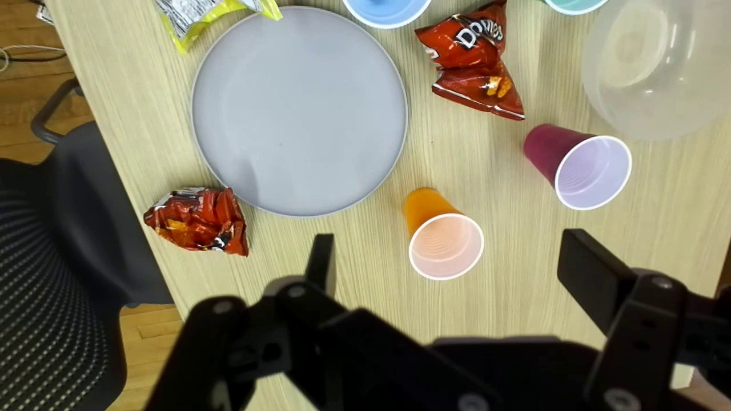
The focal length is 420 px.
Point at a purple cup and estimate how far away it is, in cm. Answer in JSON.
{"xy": [582, 160], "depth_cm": 53.2}
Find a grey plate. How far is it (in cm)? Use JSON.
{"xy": [298, 107], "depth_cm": 52.5}
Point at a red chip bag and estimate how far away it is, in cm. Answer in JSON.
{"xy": [463, 41], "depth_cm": 47.2}
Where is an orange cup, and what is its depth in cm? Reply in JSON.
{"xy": [445, 233], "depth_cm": 60.6}
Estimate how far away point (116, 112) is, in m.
0.51
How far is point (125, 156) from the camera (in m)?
0.54
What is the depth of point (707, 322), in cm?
11.0
